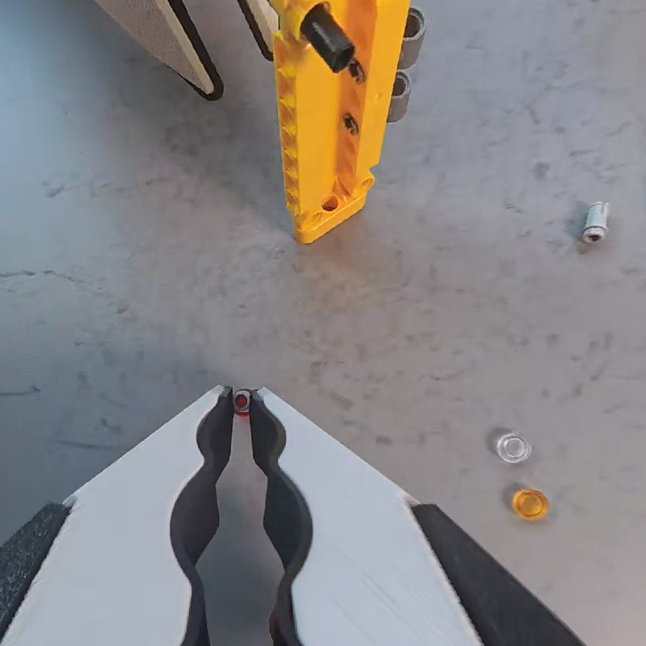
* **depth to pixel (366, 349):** 166 millimeters.
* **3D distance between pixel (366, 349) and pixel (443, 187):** 52 millimeters.
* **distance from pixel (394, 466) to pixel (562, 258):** 74 millimeters.
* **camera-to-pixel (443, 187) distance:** 182 millimeters.
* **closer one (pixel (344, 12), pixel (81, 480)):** Pixel (344, 12).
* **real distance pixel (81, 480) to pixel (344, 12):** 127 millimeters.
